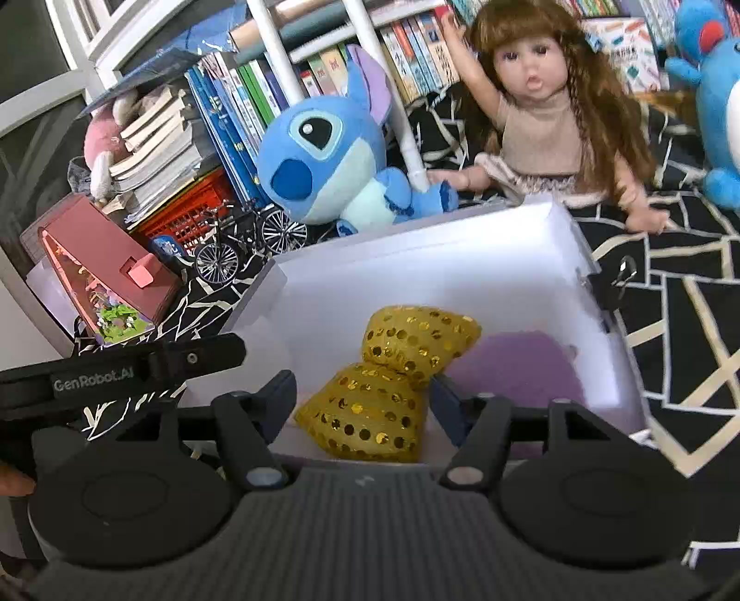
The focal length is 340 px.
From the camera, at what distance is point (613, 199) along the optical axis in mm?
250

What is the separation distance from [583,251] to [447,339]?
0.12 metres

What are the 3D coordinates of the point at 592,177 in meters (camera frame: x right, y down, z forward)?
(0.207, -0.108, 0.254)

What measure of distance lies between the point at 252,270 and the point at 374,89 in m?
0.28

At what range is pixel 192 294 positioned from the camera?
0.48 m

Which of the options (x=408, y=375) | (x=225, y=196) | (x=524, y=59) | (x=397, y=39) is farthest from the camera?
(x=225, y=196)

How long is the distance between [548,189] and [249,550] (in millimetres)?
344

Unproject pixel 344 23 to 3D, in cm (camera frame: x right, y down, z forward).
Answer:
(-2.6, -32.7, 32.0)

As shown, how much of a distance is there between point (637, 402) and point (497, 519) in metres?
0.13

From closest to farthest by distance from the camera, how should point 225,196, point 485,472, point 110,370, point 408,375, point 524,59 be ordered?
point 485,472 < point 110,370 < point 408,375 < point 524,59 < point 225,196

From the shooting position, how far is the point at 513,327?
0.21 metres

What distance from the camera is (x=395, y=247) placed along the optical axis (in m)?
0.33

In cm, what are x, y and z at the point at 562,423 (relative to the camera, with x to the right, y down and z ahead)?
(4.8, 3.1, 7.0)

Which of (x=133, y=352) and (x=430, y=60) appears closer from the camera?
(x=133, y=352)

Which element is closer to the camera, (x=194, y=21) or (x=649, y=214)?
(x=649, y=214)

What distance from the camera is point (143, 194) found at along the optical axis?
0.45 metres

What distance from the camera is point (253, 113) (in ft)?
1.28

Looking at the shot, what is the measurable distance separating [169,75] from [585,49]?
494 millimetres

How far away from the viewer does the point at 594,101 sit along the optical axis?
0.695ft

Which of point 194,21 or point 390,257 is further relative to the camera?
point 194,21

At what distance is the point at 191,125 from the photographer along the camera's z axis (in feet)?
1.21

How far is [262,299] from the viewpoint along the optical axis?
0.34m

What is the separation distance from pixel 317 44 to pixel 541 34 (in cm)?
26.0
